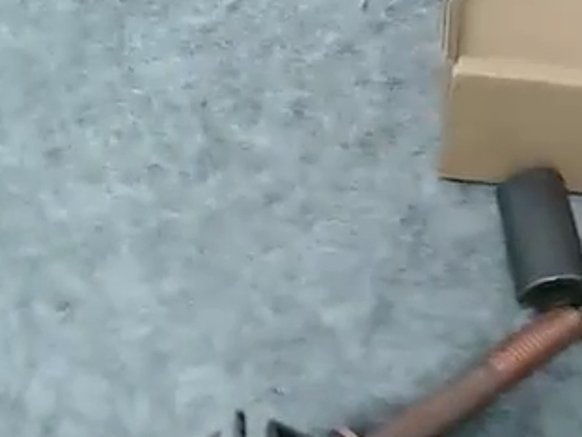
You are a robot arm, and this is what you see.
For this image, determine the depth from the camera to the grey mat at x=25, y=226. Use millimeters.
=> Around 219 millimeters
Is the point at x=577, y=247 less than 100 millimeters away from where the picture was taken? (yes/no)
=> No
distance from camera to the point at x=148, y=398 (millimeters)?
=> Around 187 millimeters
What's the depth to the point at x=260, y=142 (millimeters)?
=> Around 228 millimeters
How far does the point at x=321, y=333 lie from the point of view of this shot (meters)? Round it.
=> Around 0.19 meters
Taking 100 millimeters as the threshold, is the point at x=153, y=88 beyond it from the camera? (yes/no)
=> Yes
